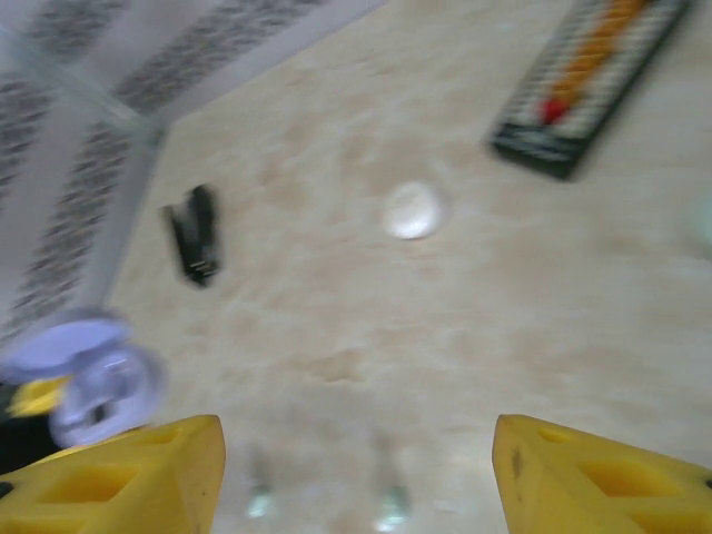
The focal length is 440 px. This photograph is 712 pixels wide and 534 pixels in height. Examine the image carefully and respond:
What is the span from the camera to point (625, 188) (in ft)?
0.88

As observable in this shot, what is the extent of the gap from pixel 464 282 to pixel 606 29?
19.4 cm

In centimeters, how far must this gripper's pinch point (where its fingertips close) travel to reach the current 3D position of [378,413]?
23.6

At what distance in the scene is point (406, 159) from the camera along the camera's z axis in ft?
1.30

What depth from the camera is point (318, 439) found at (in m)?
0.34

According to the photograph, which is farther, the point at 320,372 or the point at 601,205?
the point at 320,372

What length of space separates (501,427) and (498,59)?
0.36 m

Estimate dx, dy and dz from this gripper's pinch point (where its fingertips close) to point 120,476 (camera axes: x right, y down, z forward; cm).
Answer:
(-3.9, -0.2, -2.3)

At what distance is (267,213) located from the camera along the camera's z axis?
50.2cm

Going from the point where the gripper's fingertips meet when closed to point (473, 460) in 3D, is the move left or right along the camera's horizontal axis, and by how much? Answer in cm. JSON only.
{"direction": "right", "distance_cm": 7.1}

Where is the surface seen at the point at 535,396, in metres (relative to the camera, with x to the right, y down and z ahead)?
(0.106, 0.074, 0.258)

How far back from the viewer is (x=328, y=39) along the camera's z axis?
1.841 feet

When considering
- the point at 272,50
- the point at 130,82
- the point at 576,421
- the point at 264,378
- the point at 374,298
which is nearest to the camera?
the point at 576,421

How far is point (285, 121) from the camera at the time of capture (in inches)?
21.79

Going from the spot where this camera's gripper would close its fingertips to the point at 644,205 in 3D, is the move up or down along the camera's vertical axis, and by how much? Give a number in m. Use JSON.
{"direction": "up", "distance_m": 0.075}

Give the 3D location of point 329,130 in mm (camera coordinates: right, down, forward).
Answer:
(-29, -157, 486)

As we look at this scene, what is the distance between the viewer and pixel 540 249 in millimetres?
289

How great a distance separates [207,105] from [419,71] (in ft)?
1.47

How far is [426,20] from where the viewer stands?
45.0cm

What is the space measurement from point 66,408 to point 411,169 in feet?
1.00

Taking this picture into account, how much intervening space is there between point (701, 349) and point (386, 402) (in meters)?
0.19

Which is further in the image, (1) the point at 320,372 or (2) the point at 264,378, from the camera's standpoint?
(2) the point at 264,378

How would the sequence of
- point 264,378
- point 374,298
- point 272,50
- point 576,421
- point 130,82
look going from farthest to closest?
1. point 130,82
2. point 272,50
3. point 264,378
4. point 374,298
5. point 576,421

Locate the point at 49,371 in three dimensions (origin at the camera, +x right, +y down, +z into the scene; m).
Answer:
(-0.152, 0.049, 0.215)

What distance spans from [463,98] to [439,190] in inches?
3.58

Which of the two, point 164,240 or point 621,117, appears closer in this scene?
point 621,117

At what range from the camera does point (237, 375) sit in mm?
432
